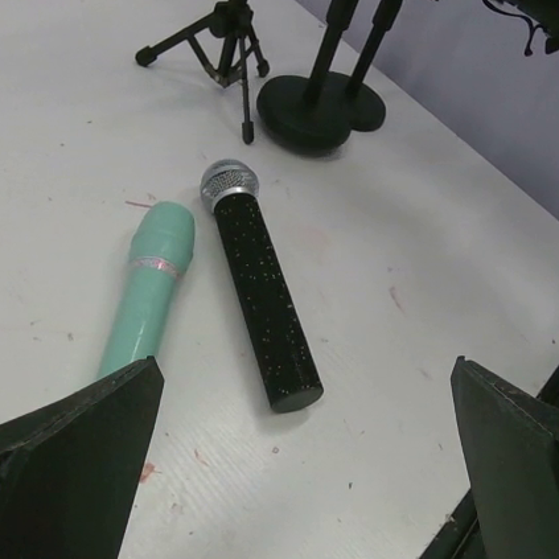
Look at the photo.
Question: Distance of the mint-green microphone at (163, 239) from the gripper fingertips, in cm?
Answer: 26.2 centimeters, roughly.

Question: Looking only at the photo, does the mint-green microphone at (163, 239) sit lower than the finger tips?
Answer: No.

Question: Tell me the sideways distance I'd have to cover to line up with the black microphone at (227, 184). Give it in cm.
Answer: Probably 7.7 centimeters to the left.

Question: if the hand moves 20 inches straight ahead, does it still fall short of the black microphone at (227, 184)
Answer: No

